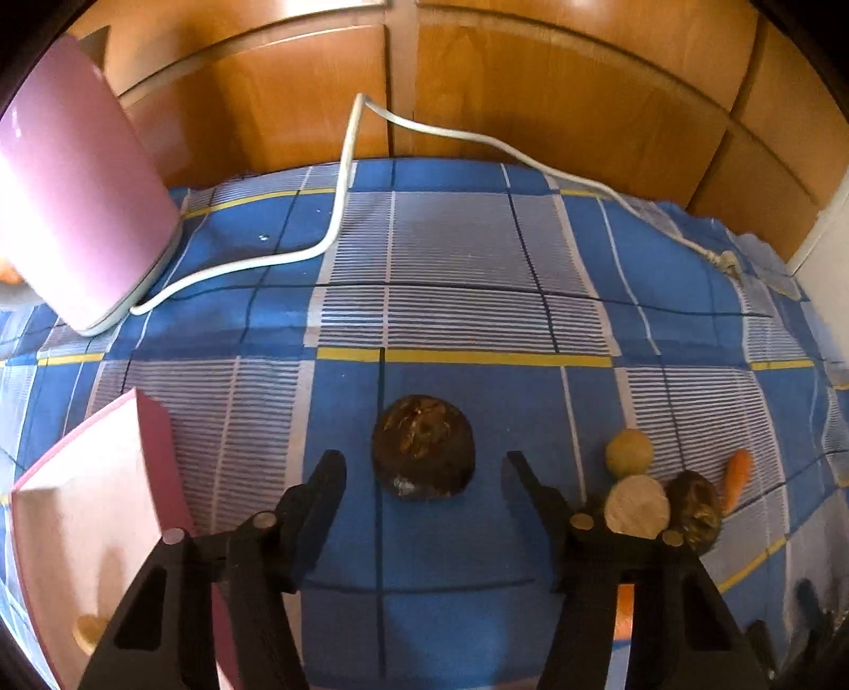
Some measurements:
(1) In a mirrored copy of this image, which would be further left, the yellowish fruit located at (629, 454) or the round dark brown fruit located at (423, 444)?
Solution: the yellowish fruit
(2) Dragging a cursor across the photo from the right edge to the left edge, which would it pass first, the round dark brown fruit located at (423, 444) or the yellowish fruit located at (629, 454)?
Solution: the yellowish fruit
